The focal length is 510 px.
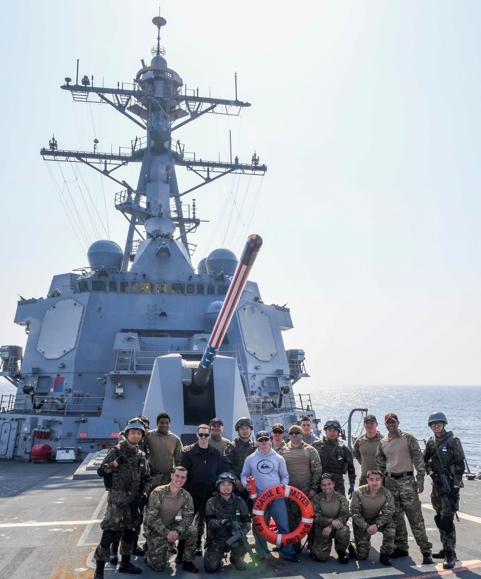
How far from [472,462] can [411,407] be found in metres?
47.5

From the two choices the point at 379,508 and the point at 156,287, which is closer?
the point at 379,508

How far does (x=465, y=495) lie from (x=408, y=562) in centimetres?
391

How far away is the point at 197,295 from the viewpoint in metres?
14.0

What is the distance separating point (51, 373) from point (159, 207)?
246 inches

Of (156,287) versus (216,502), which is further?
(156,287)

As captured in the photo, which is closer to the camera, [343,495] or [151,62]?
[343,495]

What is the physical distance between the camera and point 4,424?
12.6m

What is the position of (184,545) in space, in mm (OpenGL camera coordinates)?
(-455, -2076, -4121)

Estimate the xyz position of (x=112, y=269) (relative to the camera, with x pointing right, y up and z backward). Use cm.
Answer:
(-342, 54, -1357)

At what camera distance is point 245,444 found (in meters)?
4.74

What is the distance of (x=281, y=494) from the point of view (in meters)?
4.25

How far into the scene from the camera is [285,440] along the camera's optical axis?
11953 mm

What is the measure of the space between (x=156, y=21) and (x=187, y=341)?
12.1 m

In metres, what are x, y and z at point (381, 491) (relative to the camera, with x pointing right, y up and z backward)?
(1.23, -1.76, -4.44)

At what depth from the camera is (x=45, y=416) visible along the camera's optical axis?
11844 millimetres

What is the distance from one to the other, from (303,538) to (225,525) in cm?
82

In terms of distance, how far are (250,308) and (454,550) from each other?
9.94 meters

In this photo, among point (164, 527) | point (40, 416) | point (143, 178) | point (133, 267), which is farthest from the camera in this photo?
point (143, 178)

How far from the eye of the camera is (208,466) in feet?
14.8

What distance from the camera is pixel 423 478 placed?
171 inches

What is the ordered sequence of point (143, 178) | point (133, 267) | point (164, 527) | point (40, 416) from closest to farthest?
point (164, 527) → point (40, 416) → point (133, 267) → point (143, 178)

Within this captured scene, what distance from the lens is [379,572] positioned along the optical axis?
12.9 feet
